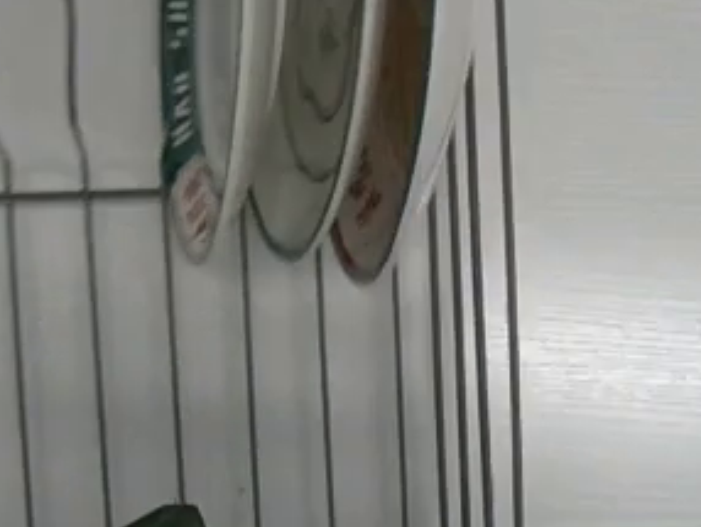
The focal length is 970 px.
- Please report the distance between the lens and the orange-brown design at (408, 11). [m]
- 0.246 m
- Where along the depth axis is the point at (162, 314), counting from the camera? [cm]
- 42.2 cm
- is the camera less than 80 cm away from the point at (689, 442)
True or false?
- true
